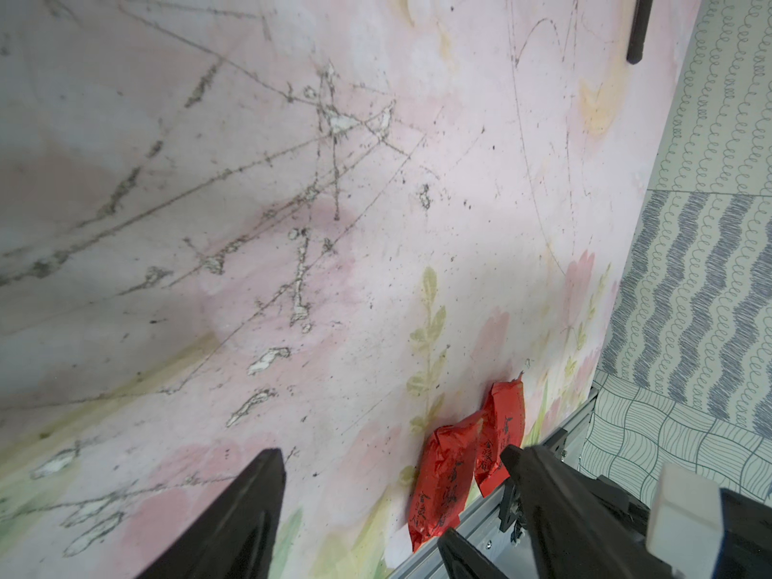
Q: Is the fingertip distance to the red packet at pixel (448, 459) shorter than 7 centimetres? Reply YES or NO.
A: NO
